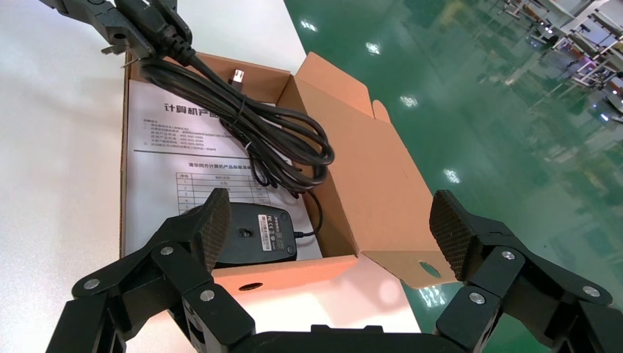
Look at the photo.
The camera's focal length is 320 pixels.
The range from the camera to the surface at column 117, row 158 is 29.0 centimetres.
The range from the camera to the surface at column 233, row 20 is 52.2 centimetres.
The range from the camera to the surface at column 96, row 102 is 31.2 centimetres.
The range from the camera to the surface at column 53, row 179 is 25.2 centimetres.
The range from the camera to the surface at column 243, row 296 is 27.4 centimetres.
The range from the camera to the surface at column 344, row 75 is 43.6 centimetres.
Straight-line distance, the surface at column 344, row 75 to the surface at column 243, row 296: 30.9 centimetres.
